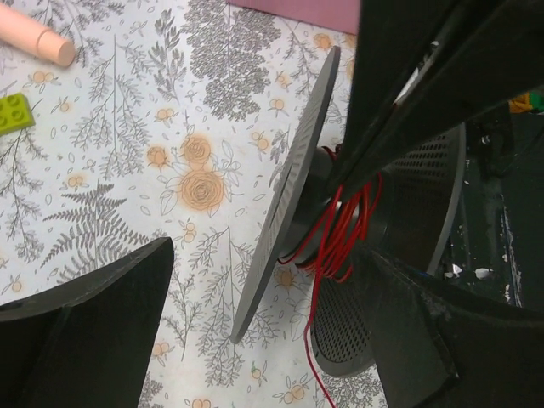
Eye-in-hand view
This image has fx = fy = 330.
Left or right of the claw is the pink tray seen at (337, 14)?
Right
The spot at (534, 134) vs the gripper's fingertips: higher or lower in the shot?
Higher
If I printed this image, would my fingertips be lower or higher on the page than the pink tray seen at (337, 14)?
Lower
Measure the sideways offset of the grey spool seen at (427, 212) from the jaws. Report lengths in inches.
Right 3.2 in
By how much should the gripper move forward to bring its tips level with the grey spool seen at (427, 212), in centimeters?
Approx. 2.0 cm
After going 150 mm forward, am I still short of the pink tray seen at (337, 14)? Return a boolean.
True
